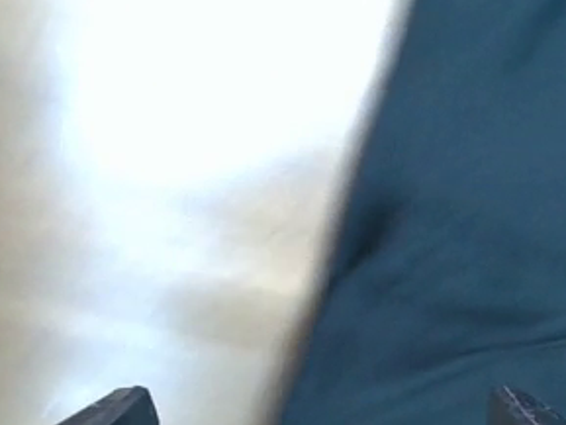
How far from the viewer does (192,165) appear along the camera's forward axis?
230 millimetres

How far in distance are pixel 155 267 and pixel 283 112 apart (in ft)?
0.193

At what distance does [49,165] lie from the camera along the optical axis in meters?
0.230

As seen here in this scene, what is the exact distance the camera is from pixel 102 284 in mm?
232

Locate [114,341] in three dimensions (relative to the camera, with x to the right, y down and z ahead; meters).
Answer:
(-0.051, 0.039, 0.233)

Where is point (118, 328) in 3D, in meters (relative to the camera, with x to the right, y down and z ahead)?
(-0.049, 0.035, 0.233)

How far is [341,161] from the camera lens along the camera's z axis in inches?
9.07

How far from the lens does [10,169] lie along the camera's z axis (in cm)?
23.0

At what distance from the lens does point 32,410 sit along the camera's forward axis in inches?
9.21

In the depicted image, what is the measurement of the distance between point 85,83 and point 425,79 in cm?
9.8

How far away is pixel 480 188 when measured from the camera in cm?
23.1

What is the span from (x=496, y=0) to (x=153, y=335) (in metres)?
0.141

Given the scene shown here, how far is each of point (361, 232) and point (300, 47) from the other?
0.183ft

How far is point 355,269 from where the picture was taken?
23.2 cm

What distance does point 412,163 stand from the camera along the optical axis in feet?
0.755

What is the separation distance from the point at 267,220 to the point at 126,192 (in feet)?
0.136

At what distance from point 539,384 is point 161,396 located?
0.391 feet

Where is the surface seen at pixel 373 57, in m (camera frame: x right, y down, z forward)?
(0.026, -0.044, 0.229)
